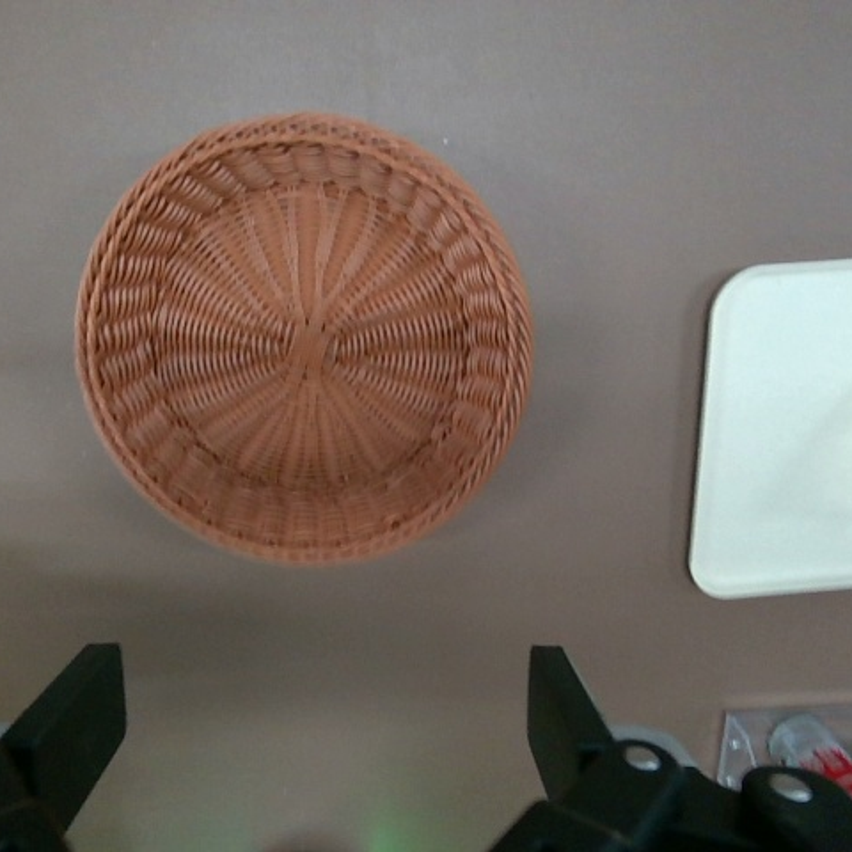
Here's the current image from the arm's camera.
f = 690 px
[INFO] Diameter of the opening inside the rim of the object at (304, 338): 27.7 cm
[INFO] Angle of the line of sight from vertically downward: 19°
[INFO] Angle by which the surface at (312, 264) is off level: 2°
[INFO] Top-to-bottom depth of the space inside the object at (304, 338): 4.5 cm
